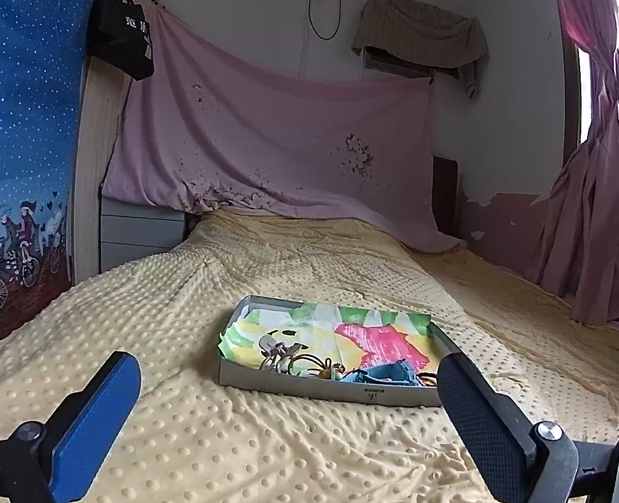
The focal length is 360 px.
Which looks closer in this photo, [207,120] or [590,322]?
[590,322]

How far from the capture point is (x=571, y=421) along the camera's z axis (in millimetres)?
450

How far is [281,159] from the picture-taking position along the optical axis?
181.7 cm

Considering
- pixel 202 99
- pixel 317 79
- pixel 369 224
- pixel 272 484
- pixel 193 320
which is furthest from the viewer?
pixel 317 79

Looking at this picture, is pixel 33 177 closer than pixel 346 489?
No

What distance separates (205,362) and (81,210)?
125.7 cm

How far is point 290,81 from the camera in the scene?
1.858 meters

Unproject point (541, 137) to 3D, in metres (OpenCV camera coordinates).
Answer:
(1.063, -0.517, 1.319)

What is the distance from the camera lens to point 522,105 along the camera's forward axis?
1447 millimetres

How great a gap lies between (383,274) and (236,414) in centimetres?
78.0

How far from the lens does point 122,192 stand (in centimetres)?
143.3

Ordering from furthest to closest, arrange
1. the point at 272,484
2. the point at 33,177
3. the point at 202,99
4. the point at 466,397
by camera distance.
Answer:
the point at 202,99 → the point at 33,177 → the point at 272,484 → the point at 466,397

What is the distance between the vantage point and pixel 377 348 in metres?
0.565

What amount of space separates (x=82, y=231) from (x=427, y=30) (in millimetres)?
2139

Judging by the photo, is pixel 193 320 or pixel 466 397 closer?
pixel 466 397

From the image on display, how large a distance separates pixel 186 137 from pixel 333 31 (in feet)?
3.557

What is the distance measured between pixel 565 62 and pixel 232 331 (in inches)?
65.01

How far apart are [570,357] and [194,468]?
34.70 inches

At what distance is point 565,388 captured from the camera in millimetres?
562

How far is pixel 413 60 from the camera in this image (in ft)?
5.941

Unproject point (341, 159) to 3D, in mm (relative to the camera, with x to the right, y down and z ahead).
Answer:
(178, -506, 1920)

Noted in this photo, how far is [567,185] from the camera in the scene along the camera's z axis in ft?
3.595

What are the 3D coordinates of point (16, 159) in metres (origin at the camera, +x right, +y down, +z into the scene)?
(-0.821, -0.263, 0.734)
